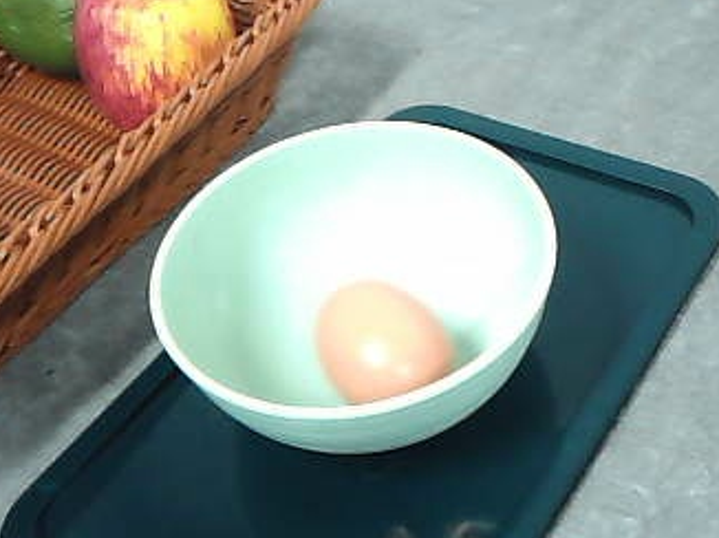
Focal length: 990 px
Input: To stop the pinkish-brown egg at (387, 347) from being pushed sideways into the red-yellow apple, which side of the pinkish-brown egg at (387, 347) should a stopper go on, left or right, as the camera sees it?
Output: left
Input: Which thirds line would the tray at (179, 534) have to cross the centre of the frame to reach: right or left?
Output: right
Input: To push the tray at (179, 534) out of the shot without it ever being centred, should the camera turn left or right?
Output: right
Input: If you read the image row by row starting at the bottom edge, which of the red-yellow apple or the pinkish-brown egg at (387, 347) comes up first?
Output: the pinkish-brown egg
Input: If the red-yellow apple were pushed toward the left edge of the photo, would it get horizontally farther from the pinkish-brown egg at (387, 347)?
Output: yes
